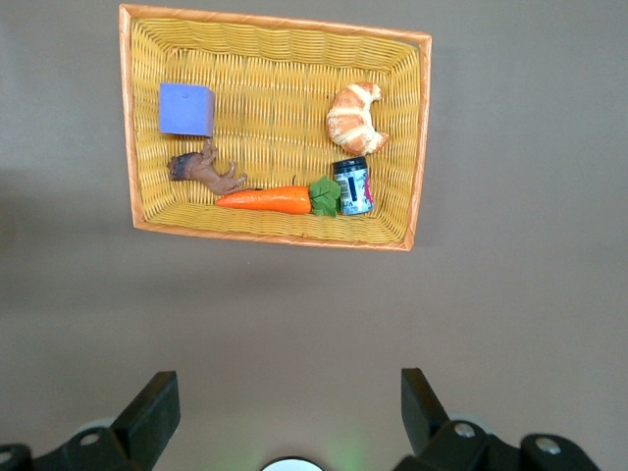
Input: how far away is pixel (405, 123) from the camera in this shot
Use a full sentence.
Output: From the viewpoint of this photo, pixel (405, 123) is 525 millimetres away.
Input: How far away from the viewer does pixel (413, 224) sit? Use a full sentence.
Output: Pixel (413, 224) has a depth from the camera of 528 millimetres.
Input: distance from camera to pixel (264, 68)? Use a full sentence.
Output: Pixel (264, 68) has a depth from the camera of 534 millimetres.
